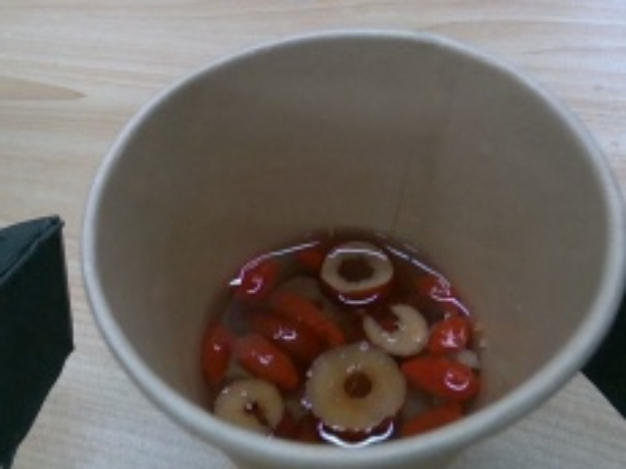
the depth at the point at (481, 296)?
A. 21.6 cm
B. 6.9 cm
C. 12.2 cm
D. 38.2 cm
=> C
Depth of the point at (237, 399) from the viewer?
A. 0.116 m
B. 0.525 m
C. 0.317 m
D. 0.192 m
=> A
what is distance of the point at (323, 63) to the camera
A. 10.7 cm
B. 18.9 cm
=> A
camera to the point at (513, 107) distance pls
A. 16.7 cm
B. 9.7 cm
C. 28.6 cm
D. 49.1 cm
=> B
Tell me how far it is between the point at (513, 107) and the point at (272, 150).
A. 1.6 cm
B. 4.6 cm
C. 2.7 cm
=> B
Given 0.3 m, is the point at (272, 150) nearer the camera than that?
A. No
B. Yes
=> B
